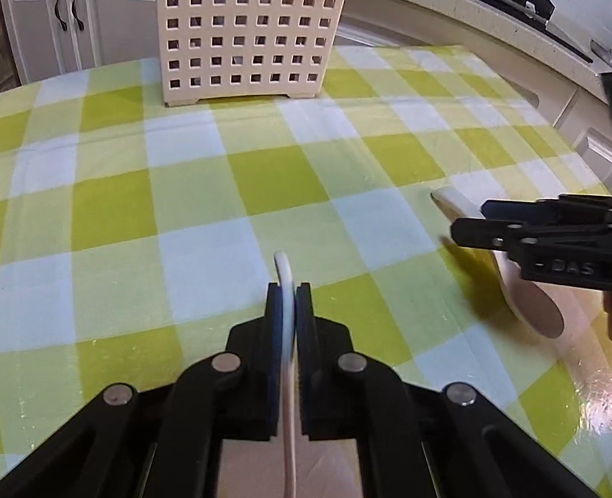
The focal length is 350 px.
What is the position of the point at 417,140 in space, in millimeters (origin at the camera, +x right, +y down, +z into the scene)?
(101, -95, 293)

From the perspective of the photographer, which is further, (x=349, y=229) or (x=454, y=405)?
(x=349, y=229)

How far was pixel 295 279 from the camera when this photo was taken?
0.196 meters

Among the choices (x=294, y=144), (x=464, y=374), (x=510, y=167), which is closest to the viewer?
(x=464, y=374)

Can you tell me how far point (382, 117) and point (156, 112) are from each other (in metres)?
0.201

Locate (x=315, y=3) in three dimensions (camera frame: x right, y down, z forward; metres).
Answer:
(0.009, -0.182, 0.215)

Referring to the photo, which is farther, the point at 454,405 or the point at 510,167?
the point at 510,167

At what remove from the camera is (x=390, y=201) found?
24.4 cm

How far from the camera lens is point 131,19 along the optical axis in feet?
1.892

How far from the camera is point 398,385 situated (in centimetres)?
7.5

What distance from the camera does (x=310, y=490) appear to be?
0.446ft

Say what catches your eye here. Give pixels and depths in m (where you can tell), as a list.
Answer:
- small pale spoon (289, 381)
- cream perforated caddy (243, 23): 0.217 m

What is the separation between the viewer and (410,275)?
0.696 feet

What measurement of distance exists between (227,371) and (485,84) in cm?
50.5

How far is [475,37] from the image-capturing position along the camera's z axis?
45.1 cm

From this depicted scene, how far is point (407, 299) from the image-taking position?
0.663 feet

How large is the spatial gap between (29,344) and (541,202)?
0.337m

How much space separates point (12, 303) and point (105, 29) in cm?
77.1
